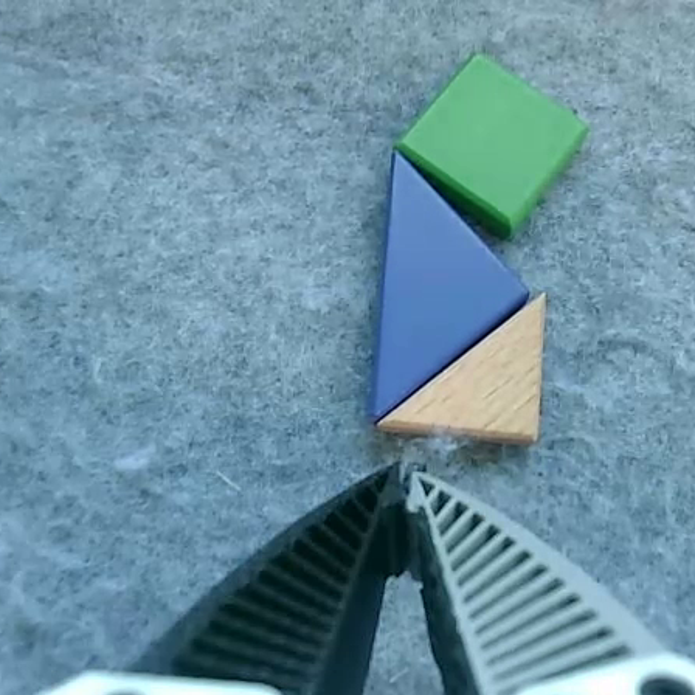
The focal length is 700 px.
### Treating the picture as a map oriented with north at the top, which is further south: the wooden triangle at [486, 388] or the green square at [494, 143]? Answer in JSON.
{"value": "the wooden triangle"}

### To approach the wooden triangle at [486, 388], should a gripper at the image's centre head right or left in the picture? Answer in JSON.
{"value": "right"}

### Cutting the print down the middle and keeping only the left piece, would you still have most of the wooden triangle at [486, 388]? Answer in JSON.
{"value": "no"}

